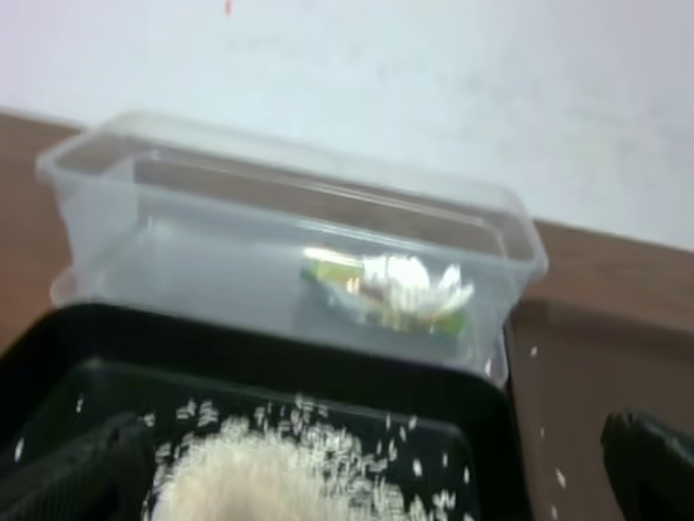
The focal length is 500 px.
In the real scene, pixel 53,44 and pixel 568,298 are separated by 62 centimetres, point to point.
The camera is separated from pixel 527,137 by 56 centimetres.
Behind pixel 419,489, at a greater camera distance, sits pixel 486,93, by 27 centimetres.
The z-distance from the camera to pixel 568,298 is 46 centimetres.
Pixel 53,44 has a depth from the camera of 57 centimetres.
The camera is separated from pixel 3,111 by 62 centimetres.
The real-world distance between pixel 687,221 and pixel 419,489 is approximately 53 centimetres.
